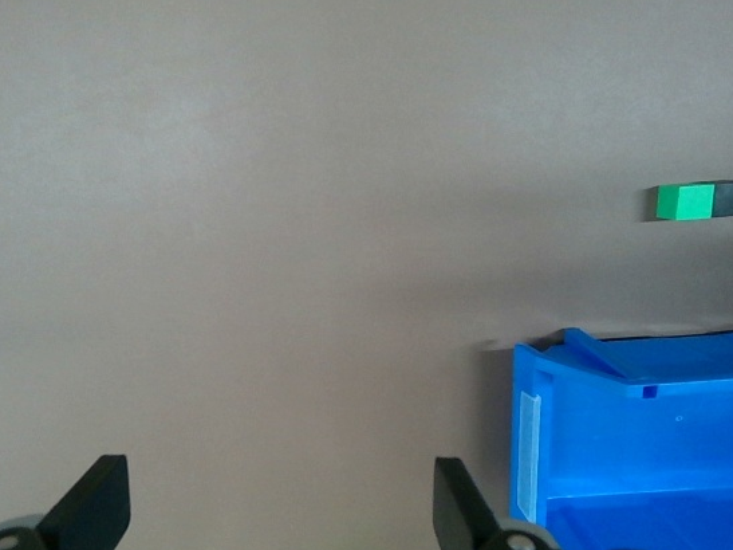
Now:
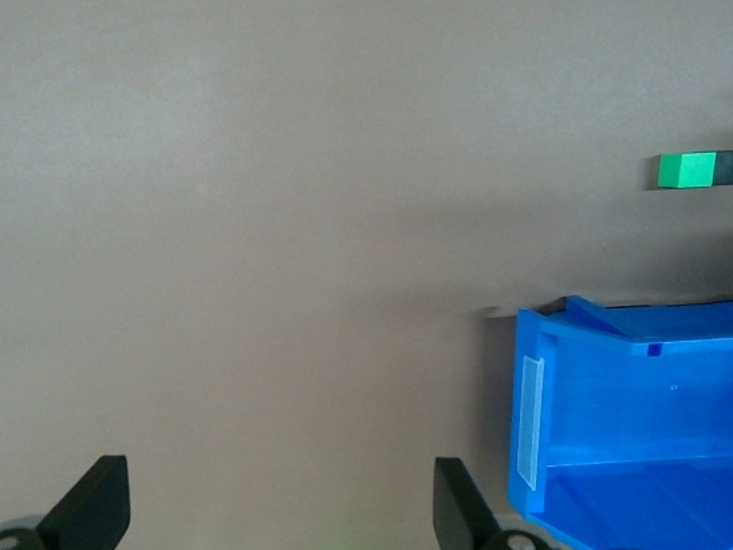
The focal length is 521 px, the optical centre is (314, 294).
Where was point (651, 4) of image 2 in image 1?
[645, 36]
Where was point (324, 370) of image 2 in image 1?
[321, 404]
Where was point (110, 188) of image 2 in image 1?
[106, 227]
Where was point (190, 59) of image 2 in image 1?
[182, 101]
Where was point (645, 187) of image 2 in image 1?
[642, 218]
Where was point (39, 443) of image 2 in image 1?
[42, 475]
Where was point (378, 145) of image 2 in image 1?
[370, 181]
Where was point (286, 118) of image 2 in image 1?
[277, 156]
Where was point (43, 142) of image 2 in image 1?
[40, 184]
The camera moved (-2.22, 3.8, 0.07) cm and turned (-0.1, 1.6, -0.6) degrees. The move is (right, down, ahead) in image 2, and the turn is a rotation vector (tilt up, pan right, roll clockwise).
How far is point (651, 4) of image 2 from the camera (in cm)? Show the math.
Match in image 1: (645, 36)
Lens distortion: small
With the camera's turn undone = (645, 36) rotated by (0.1, -1.6, 0.6) degrees = (628, 43)
Shift in y = 43 - 4 = 39 px
Pixels from centre = 43 - 294 = -251 px
Depth = (focal length * move down - pixels from centre * move ahead) / shift = (521 * 3.8 - (-251) * 0.07) / 39 = (1979.8 - (-17.57)) / 39 = 1997.37 / 39 = 51.2 cm
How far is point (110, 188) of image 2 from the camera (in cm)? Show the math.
Match in image 1: (106, 227)
Lens distortion: small
With the camera's turn undone = (106, 227) rotated by (0.1, -1.6, 0.6) degrees = (90, 223)
Shift in y = 223 - 188 = 35 px
Pixels from centre = 223 - 294 = -71 px
Depth = (focal length * move down - pixels from centre * move ahead) / shift = (521 * 3.8 - (-71) * 0.07) / 35 = (1979.8 - (-4.97)) / 35 = 1984.77 / 35 = 56.7 cm
